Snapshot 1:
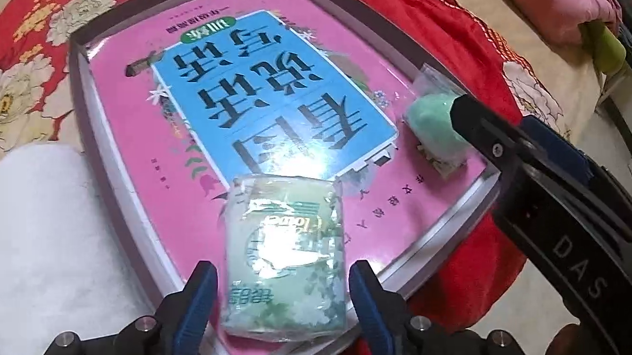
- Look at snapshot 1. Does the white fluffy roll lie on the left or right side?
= left
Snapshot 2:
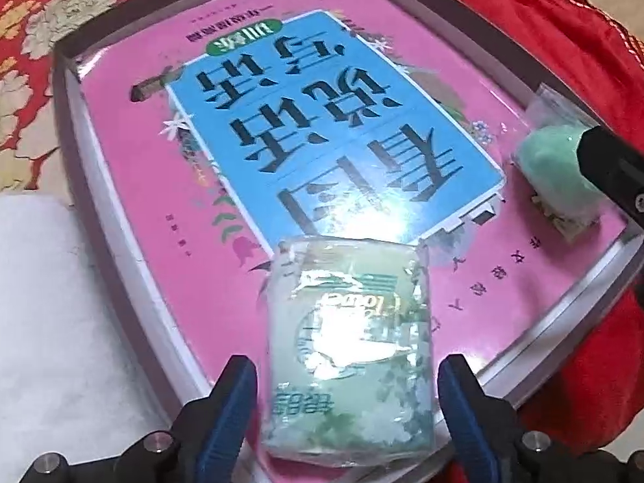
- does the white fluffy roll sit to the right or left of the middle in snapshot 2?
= left
